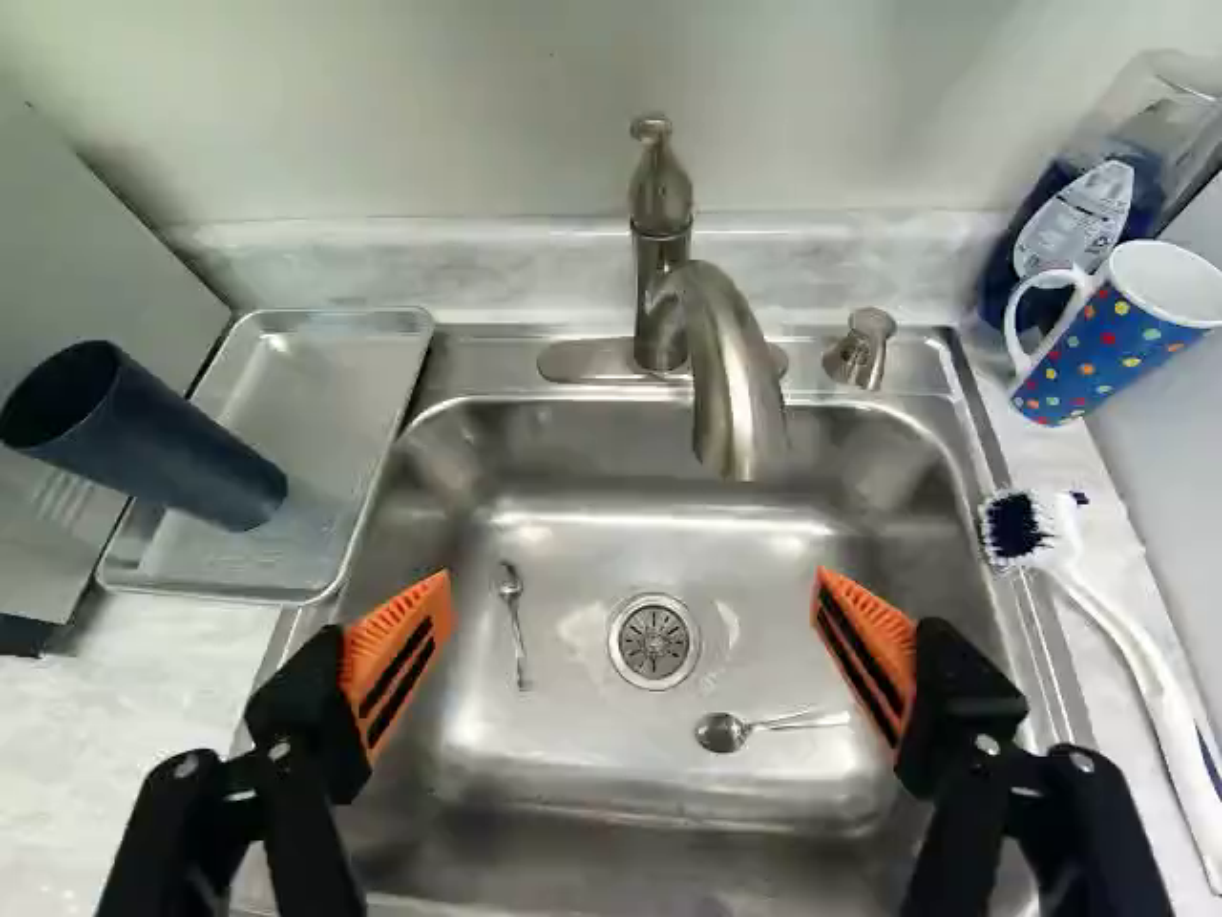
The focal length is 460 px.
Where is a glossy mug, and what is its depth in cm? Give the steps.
Pixel: (1104, 319)
Edge pixels: (1072, 268), (1141, 376)
Size in pixels = √((1141 - 1072)² + (376 - 268)²) = 128 px
Real size ≈ 9.8 cm
Depth = focal length × real size / size in pixels = 460 × 9.8 / 128 = 35.2 cm
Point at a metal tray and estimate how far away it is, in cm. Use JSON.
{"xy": [312, 386], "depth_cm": 49.9}
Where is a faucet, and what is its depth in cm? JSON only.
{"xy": [694, 316], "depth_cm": 24.2}
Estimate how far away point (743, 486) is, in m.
0.579
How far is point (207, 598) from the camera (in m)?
0.391
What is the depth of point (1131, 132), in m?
0.355
